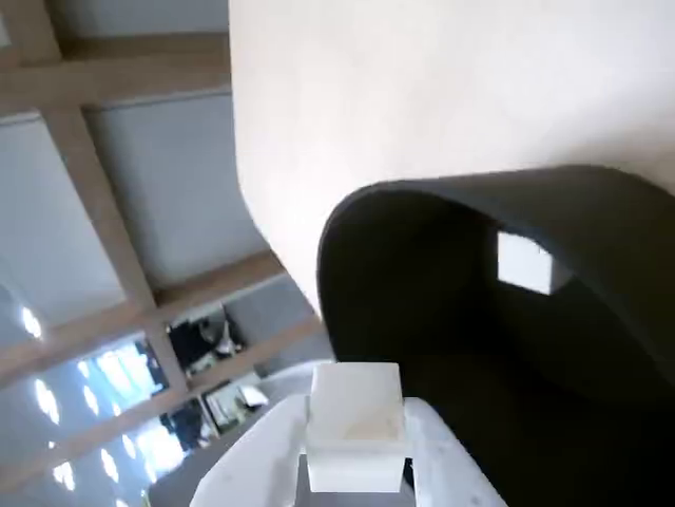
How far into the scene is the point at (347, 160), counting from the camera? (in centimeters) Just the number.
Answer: 27
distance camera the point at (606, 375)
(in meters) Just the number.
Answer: 0.17
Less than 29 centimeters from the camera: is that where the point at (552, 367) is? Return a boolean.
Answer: True
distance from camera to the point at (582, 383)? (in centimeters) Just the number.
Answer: 18
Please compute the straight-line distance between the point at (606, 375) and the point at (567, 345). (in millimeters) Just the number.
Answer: 19
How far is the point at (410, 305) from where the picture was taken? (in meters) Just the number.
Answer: 0.21
